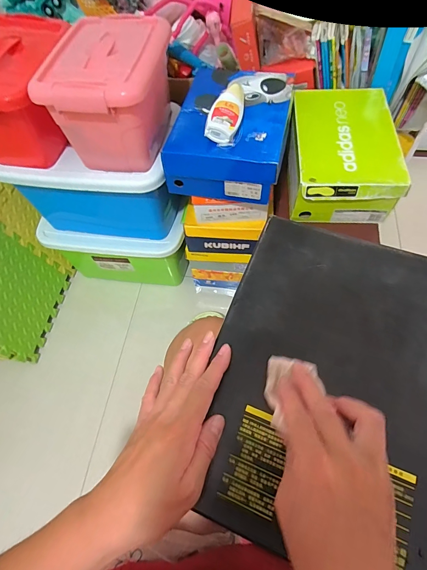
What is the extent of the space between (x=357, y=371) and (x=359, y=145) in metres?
0.515

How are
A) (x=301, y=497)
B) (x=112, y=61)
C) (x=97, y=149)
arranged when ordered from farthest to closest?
(x=97, y=149) > (x=112, y=61) > (x=301, y=497)

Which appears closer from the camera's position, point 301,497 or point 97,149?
point 301,497

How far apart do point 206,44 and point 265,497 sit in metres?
0.977

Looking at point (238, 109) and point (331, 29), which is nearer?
point (238, 109)

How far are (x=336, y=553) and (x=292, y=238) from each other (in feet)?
0.869

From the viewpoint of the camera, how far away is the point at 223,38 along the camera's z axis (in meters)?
0.826

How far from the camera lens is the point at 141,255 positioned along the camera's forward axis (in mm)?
851

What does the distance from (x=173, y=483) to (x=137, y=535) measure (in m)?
0.039

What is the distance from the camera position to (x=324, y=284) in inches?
12.74

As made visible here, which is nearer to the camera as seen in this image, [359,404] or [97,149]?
[359,404]

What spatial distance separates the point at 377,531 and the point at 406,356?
14.7 centimetres

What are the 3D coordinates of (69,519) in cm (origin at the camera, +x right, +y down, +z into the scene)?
(-10.5, 17.2, 23.6)

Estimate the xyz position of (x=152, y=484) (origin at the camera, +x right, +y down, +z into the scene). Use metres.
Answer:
(-0.044, 0.143, 0.231)

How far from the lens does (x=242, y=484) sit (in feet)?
0.835

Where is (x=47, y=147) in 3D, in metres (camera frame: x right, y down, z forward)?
(-0.332, -0.275, 0.645)

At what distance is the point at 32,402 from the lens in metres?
0.960

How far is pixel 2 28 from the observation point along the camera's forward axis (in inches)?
24.36

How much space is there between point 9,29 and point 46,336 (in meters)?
0.735

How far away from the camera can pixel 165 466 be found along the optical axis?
236 mm

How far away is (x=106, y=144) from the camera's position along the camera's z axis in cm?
58.3

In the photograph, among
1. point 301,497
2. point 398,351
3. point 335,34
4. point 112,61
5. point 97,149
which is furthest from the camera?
point 335,34

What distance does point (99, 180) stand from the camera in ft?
2.064
